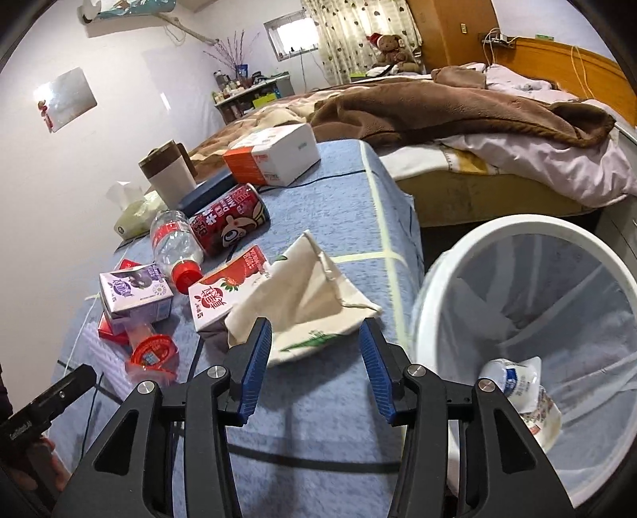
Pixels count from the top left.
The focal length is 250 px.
Point to a bed, then give the depth in centimeters. 458,112, 41.7 centimeters
Depth check: which is nearer the camera, the spot at pixel 434,253 or the spot at pixel 380,356? the spot at pixel 380,356
Point to the red can. 231,223
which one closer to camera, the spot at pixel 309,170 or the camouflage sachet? I can't see the camouflage sachet here.
Camera distance of the cream paper bag, in centimeters? 16.1 centimeters
